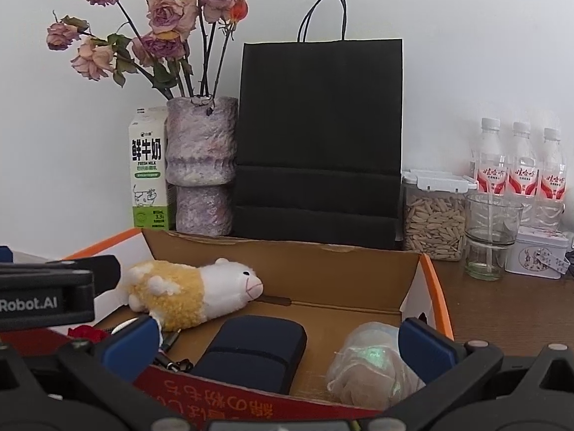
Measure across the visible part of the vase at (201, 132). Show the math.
Physical size ≈ 14.3 cm
Edges: (201, 186), (202, 98)
Apparent size = sqrt((202 - 201)^2 + (186 - 98)^2) = 88 px
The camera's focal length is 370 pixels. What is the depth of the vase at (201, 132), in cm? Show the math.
Depth = focal length * physical size / apparent size = 370 * 14.3 / 88 = 60.1 cm
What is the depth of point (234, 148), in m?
0.609
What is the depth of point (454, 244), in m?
0.519
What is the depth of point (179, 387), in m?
0.173
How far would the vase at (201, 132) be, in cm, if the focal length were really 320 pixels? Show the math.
Depth = focal length * physical size / apparent size = 320 * 14.3 / 88 = 52.0 cm
